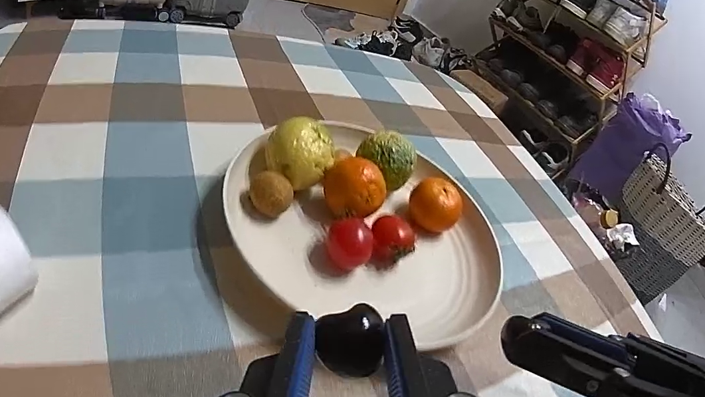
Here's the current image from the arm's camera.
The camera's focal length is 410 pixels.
(1) the round red tomato at (350, 241), width
In centimeters, please.
Solution: 2.8 cm
(2) Find the distance between the plate at (446, 285) and the round red tomato at (350, 241). In centimeters, please.
Solution: 8.4 cm
(3) Compute the depth of the plate in camera coordinates. In centimeters, please.
Solution: 27.5 cm
(4) Estimate depth: the round red tomato at (350, 241). In centimeters, please.
Solution: 23.7 cm
